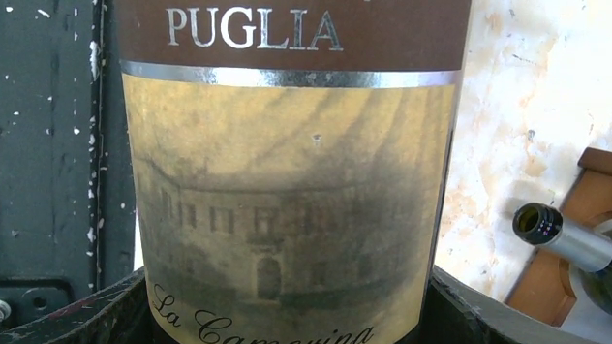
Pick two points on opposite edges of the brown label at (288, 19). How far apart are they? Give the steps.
Real span ≈ 6.2 cm
Edge pixels: (117, 19), (467, 19)
Span in the image = 467 - 117 = 350 px
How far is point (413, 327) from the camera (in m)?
0.096
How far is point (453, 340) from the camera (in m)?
0.095
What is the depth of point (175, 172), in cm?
7.3
